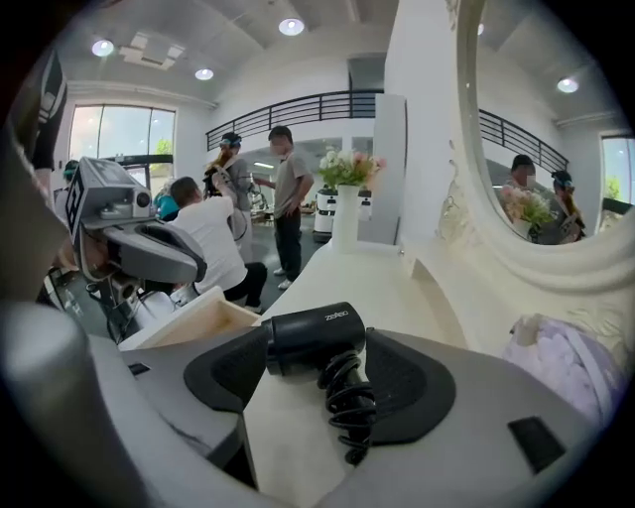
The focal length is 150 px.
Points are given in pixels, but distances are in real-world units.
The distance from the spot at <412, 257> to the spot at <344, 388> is 37.8 cm.
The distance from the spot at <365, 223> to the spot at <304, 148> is 345.3 cm.
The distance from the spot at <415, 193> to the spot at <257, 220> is 399.9 cm.
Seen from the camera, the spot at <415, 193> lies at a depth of 77.9 cm.
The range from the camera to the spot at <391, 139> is 96.6 cm.
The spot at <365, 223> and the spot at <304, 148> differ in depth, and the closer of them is the spot at <365, 223>.
